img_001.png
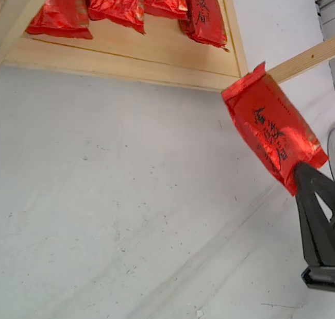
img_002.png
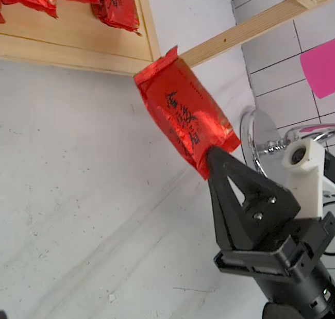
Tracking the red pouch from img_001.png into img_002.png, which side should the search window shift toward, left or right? left
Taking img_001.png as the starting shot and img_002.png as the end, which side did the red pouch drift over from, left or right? right
